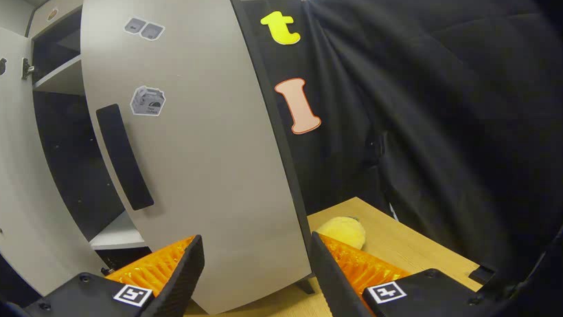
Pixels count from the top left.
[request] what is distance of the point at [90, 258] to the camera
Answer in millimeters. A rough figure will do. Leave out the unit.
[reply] 303
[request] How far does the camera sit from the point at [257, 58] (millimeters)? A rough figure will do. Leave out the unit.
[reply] 294
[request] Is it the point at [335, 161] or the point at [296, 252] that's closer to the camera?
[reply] point at [296, 252]
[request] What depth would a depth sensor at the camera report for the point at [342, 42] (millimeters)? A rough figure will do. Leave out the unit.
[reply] 945
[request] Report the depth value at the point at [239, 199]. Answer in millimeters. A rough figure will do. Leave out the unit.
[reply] 327
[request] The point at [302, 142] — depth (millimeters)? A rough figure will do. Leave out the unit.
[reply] 1038
